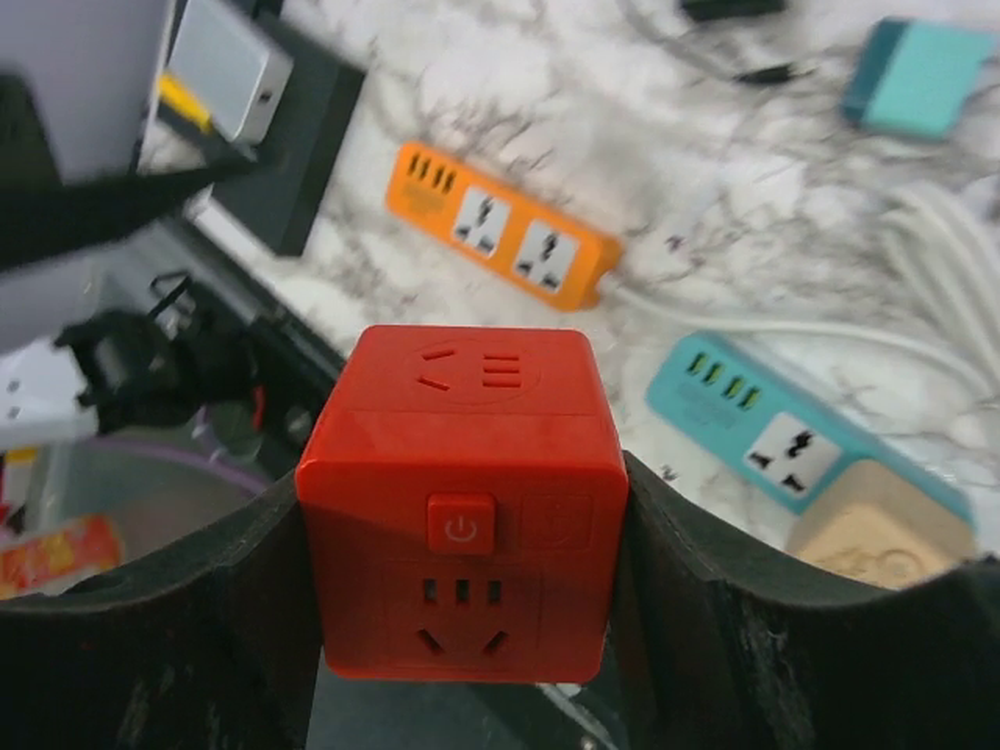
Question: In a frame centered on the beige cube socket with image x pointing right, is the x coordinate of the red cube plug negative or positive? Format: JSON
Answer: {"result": "negative"}

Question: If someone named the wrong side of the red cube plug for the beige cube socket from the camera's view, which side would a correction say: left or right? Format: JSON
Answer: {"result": "right"}

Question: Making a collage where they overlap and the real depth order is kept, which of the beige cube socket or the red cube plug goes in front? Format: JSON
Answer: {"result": "the red cube plug"}

